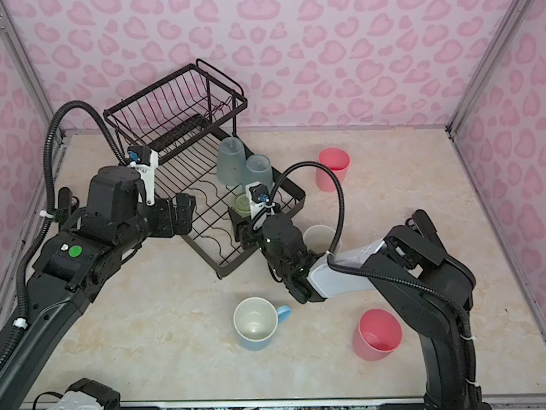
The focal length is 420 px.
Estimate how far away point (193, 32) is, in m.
1.027
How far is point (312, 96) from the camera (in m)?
1.180
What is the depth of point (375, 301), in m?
0.902
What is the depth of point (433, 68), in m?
1.115
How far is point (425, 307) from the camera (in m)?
0.509
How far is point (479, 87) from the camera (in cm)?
112.2
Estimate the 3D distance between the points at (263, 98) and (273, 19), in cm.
24.1
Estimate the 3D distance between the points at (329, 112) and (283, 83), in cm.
17.9
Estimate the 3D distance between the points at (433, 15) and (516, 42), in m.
0.215
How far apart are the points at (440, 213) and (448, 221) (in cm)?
2.7
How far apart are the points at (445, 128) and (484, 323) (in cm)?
59.8
